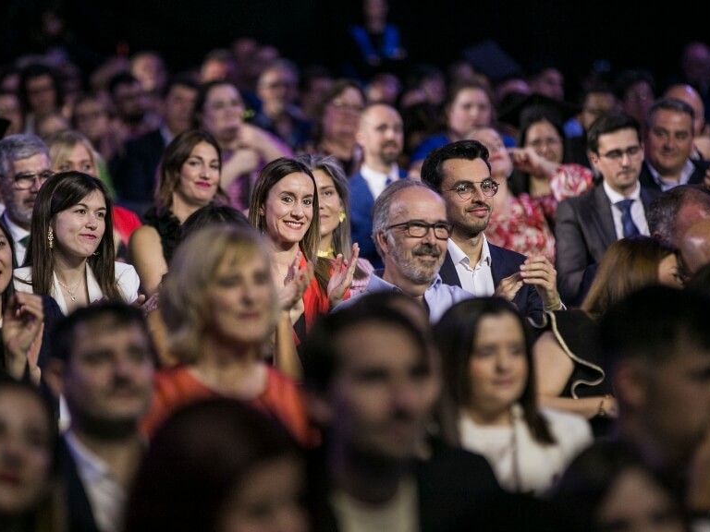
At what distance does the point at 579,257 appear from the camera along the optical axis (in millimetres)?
13359

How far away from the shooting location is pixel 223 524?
5.25 metres

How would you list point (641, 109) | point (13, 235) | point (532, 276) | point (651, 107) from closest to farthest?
point (532, 276) < point (13, 235) < point (651, 107) < point (641, 109)

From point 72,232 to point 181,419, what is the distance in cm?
592

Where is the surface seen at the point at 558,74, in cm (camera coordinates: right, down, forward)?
(169, -159, 2182)

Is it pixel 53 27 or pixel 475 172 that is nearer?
pixel 475 172

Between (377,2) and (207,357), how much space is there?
54.5ft

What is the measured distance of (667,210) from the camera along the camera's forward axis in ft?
39.1

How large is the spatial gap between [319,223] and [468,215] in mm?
674

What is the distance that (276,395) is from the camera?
284 inches

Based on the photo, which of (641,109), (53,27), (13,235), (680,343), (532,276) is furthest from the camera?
(53,27)

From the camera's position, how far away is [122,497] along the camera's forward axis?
6.60m

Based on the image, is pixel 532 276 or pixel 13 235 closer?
pixel 532 276

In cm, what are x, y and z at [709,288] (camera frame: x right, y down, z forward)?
(110, 7, 816)

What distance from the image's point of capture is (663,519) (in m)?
5.68

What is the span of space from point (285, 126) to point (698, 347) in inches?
516

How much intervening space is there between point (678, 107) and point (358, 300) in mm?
7949

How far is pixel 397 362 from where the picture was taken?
6275 mm

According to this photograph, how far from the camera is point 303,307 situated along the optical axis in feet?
35.8

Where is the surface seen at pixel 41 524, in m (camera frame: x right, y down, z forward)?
(-0.76, 0.62, 6.31)

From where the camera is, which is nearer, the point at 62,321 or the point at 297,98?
the point at 62,321

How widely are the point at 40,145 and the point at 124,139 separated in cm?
489

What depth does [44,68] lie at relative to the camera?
59.1 feet
